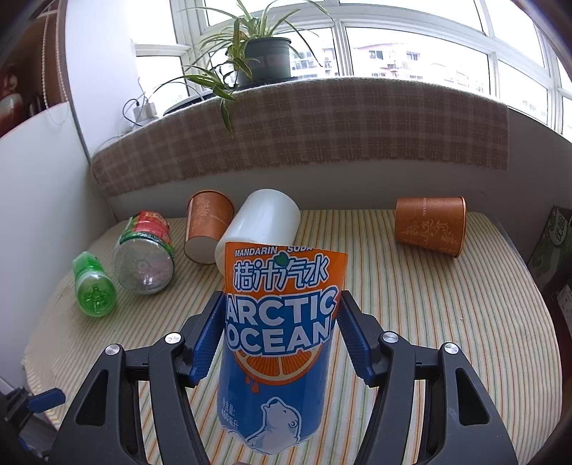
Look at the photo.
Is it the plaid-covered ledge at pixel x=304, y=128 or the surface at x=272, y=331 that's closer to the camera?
the surface at x=272, y=331
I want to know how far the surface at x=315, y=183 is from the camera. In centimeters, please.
34.4cm
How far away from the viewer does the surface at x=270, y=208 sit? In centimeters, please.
22.3cm
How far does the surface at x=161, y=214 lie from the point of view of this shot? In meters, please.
0.450m
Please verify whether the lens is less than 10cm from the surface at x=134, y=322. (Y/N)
N
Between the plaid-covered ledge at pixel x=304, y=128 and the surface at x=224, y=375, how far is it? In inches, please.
12.1in
